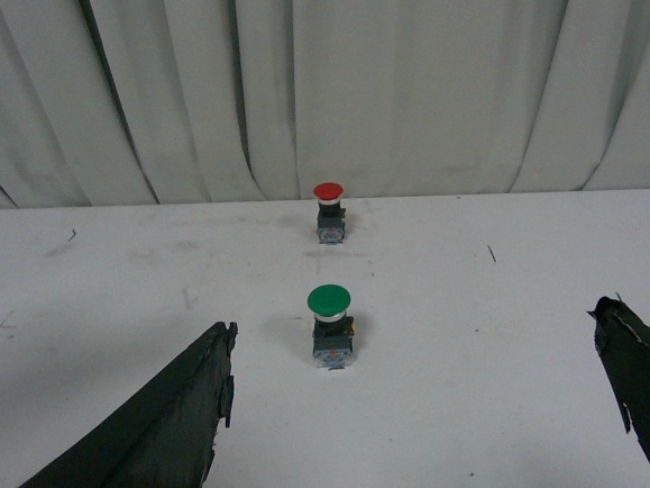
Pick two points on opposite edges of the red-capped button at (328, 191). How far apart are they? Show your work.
True size: about 3.8 cm
Edge pixels: (313, 191), (342, 191)
Size in pixels = 342 - 313 = 29 px
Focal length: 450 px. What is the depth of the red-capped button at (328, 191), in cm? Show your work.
Depth = focal length * true size / size in pixels = 450 * 3.8 / 29 = 59.0 cm
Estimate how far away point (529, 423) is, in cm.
37.0
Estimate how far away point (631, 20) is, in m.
0.56
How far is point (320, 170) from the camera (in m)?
0.67
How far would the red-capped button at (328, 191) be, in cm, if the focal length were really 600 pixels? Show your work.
Depth = focal length * true size / size in pixels = 600 * 3.8 / 29 = 78.6 cm
